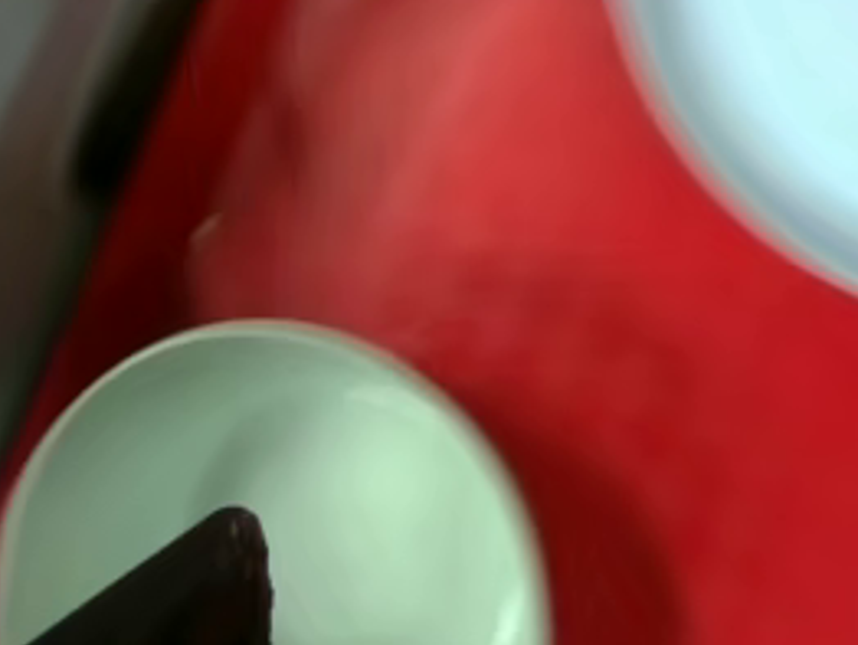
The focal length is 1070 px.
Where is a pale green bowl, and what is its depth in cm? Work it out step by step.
Pixel: (263, 417)
Opposite edges: (39, 449), (548, 641)
Apparent size = sqrt((548 - 39)^2 + (641 - 449)^2) = 544 px
Actual size: about 11.9 cm
Distance from the camera = focal length * actual size / apparent size = 1070 * 11.9 / 544 = 23.4 cm
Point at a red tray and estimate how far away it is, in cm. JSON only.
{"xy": [417, 188], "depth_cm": 26.1}
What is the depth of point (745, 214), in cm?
23.3
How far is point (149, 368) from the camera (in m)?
0.233
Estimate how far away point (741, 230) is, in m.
0.246
